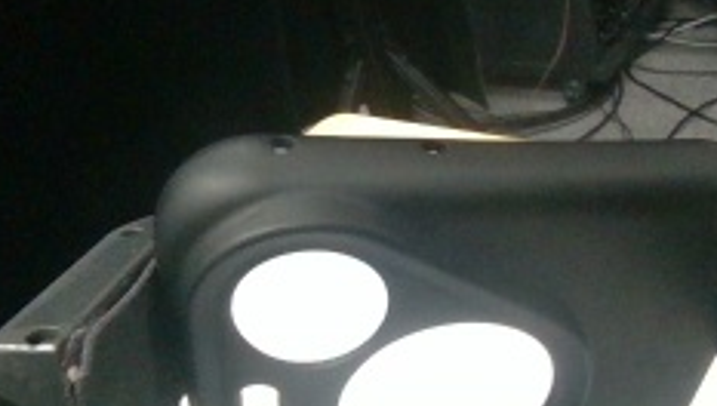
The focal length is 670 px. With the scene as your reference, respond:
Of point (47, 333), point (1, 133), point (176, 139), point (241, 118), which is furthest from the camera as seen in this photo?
point (241, 118)

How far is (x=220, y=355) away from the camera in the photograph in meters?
0.079

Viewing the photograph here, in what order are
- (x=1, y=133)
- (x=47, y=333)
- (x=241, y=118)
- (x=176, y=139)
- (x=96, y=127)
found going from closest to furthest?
1. (x=47, y=333)
2. (x=1, y=133)
3. (x=96, y=127)
4. (x=176, y=139)
5. (x=241, y=118)

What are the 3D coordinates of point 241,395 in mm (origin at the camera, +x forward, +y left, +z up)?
(82, 14, -24)

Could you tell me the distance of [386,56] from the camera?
1.642m

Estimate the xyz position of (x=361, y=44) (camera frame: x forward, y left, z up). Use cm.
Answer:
(161.5, -0.9, 38.1)

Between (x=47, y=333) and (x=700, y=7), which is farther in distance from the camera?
(x=700, y=7)

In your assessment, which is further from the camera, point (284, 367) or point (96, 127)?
point (96, 127)

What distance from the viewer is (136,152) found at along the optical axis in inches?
49.74

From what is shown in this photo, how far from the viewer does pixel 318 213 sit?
0.237 ft

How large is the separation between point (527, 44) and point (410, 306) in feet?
5.426

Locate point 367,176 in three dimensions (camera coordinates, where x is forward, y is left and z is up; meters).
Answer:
(0.074, -0.001, 0.003)

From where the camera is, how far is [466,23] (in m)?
1.506

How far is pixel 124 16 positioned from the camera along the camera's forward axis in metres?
1.196

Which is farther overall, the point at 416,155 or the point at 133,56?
the point at 133,56

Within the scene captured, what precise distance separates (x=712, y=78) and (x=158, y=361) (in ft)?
6.216

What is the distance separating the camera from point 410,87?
1656mm

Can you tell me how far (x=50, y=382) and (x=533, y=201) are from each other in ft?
0.176

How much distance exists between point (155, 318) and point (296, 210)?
2.4 centimetres

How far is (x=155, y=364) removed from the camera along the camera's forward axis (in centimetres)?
8.2

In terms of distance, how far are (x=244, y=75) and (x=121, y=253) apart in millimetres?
1423

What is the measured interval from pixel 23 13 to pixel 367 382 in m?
1.134

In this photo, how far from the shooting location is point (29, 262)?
1121 millimetres
